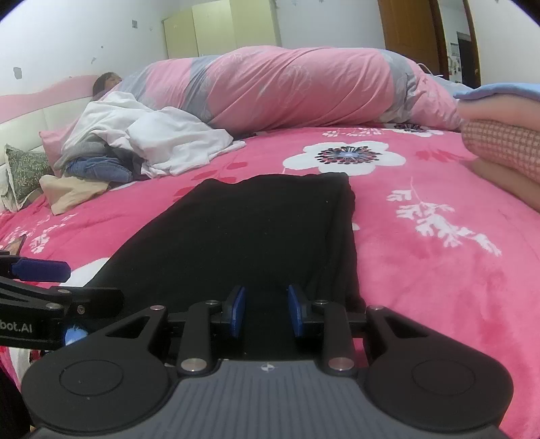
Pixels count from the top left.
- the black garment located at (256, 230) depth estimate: 230 mm
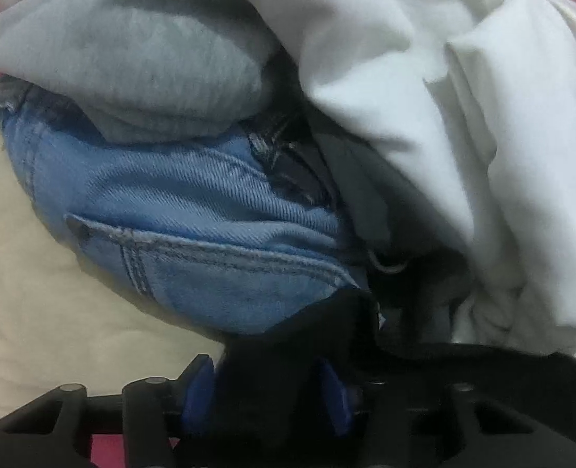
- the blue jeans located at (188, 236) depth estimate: 121 mm
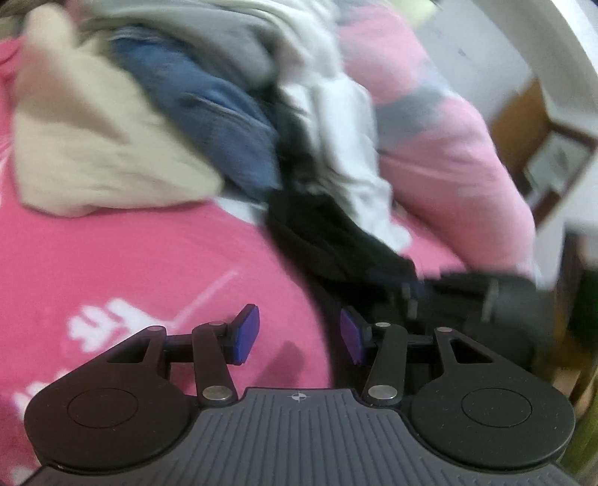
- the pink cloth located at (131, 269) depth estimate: 139 mm
